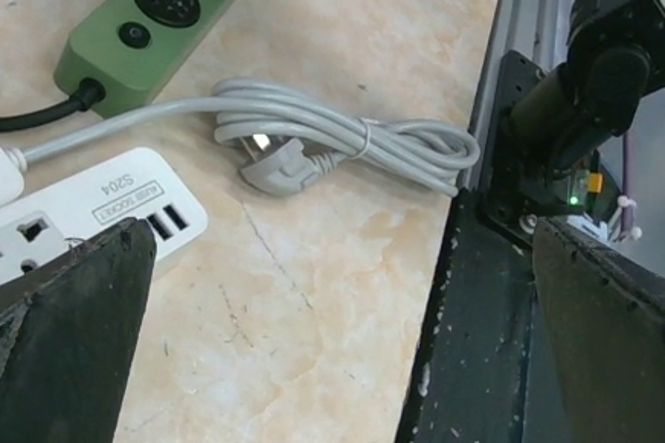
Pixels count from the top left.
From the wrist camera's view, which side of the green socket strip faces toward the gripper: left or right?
Right
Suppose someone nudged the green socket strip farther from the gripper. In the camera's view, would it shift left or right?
Left
